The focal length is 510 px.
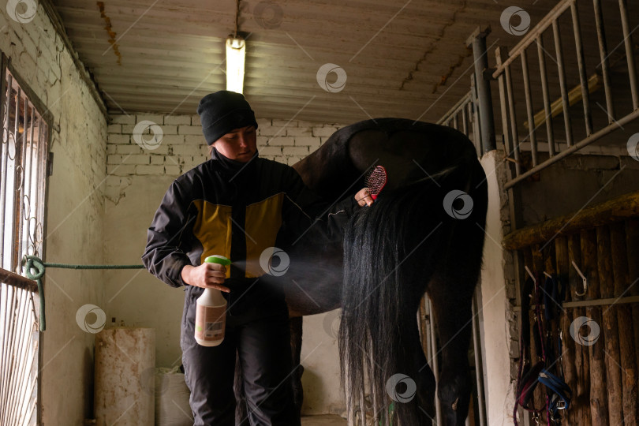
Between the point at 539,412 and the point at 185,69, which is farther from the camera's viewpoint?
the point at 185,69

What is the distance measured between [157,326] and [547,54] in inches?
168

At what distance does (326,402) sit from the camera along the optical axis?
502 centimetres

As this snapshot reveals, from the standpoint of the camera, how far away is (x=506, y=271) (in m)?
2.62

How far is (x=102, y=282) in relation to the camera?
480 cm

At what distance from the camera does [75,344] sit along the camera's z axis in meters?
3.77

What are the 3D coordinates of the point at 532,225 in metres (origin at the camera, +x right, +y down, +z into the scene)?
(1.04, 0.06, 2.50)

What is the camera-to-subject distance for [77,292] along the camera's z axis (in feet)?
12.8

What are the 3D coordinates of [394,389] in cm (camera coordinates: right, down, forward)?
(20, 48, 138)

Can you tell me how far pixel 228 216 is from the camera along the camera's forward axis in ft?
5.22

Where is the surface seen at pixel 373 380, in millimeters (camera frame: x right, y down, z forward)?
(147, 457, 1399)

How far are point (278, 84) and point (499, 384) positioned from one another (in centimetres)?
318

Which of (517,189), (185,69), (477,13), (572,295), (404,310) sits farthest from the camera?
(185,69)

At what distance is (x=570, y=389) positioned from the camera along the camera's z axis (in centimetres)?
209

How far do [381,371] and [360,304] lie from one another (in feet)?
0.62

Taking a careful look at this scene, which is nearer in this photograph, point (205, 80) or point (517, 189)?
point (517, 189)

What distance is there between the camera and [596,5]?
79.7 inches

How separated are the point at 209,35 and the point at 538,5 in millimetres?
2360

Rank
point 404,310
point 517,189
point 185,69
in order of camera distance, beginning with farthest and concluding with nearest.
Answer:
point 185,69, point 517,189, point 404,310

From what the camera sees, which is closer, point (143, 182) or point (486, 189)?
point (486, 189)

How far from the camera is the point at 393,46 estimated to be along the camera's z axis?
4059 millimetres

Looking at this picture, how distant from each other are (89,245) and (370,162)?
3.50 meters

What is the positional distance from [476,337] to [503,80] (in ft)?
4.79
